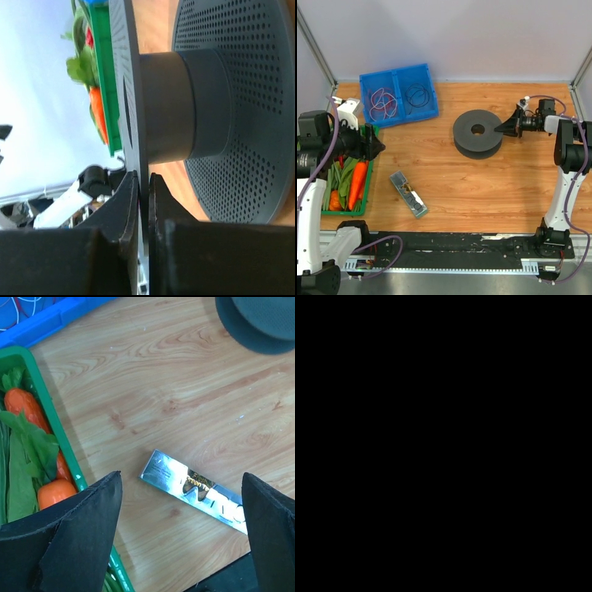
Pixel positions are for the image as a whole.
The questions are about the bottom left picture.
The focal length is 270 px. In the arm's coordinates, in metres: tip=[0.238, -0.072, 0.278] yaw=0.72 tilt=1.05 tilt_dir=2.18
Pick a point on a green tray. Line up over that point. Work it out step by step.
Green tray: at (43, 395)
Going straight down, the gripper lands at: (148, 482)
Gap right in the image: about -0.137 m
Gap up in the image: about 0.104 m
Image right, in the arm's axes = (cos(yaw), sin(yaw)) = (cos(0.72), sin(0.72)) = (0.752, 0.659)
Image up, in the arm's axes = (-sin(yaw), cos(yaw)) = (-0.659, 0.752)
Move = gap right * image right + gap up * image up = -0.137 * (0.752, 0.659) + 0.104 * (-0.659, 0.752) = (-0.172, -0.012) m
Goal = tip + move = (0.238, -0.072) + (-0.172, -0.012) = (0.066, -0.084) m
Distance to move = sqrt((-0.172)^2 + (-0.012)^2) = 0.172 m
Lined up before the move (within 0.02 m)? 0.172 >= 0.02, so no
